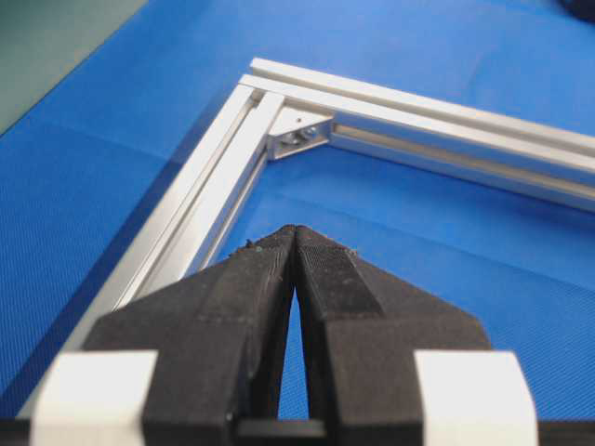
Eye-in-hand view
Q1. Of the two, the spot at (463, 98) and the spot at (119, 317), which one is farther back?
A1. the spot at (463, 98)

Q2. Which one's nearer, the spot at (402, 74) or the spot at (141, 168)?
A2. the spot at (141, 168)

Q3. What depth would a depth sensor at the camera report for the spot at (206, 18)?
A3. 43.8 cm

